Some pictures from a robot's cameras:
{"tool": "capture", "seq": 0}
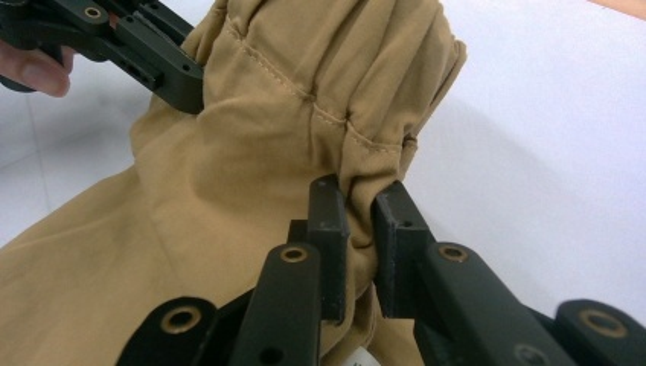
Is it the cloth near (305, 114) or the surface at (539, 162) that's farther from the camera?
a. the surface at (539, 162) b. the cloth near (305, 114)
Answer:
a
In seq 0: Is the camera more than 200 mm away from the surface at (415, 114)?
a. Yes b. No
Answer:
b
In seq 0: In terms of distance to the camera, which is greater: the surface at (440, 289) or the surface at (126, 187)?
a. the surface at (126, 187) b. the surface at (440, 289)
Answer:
a
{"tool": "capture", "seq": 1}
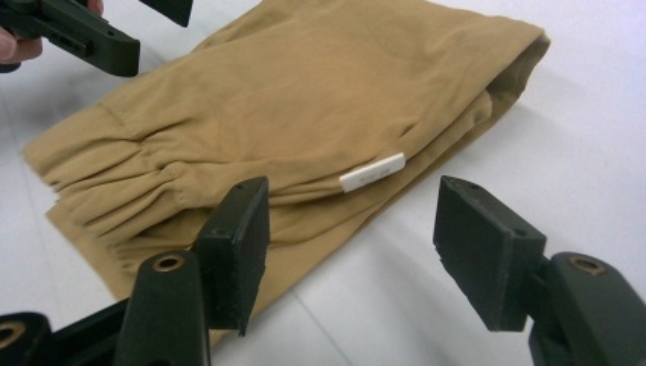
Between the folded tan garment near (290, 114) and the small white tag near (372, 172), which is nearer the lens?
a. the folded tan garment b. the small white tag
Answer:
b
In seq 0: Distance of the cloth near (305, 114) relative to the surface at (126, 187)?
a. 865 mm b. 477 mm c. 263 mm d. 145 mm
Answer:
d
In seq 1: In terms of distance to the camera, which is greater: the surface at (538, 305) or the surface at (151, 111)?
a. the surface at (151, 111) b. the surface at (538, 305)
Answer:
a
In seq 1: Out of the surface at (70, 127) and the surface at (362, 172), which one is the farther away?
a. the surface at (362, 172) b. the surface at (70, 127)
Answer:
b
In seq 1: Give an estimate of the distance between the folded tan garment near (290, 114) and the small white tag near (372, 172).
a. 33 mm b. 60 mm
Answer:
b
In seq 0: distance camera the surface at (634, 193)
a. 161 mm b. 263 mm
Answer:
a
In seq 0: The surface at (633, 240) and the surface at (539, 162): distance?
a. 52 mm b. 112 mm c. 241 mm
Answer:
a
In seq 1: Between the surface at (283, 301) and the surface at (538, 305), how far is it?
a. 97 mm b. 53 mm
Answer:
a
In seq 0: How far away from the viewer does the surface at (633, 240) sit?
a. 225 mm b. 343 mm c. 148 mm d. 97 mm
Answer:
c
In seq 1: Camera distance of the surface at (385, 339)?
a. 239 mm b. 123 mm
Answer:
b
